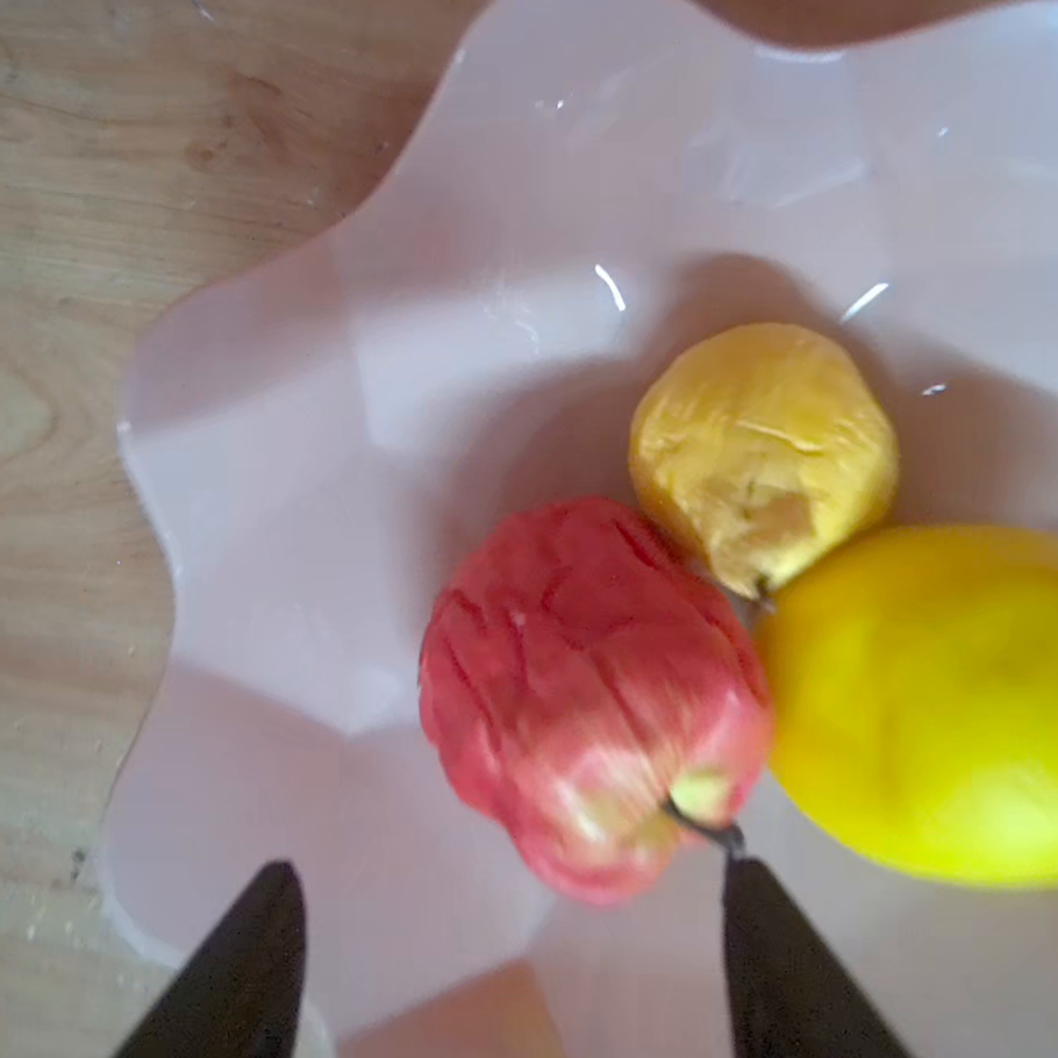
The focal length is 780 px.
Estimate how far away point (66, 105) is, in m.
0.210
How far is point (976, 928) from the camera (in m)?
0.184
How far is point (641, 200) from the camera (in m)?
0.170
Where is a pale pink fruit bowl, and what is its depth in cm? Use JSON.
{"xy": [341, 463], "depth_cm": 18.0}
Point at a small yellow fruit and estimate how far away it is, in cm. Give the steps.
Position in the image: (759, 451)
Endpoints: (657, 521), (864, 379)
Size in pixels = √((864 - 657)² + (521 - 379)²) = 251 px
True size ≈ 5.1 cm
Distance from the camera = focal length · true size / size in pixels = 780 · 5.1 / 251 = 15.8 cm
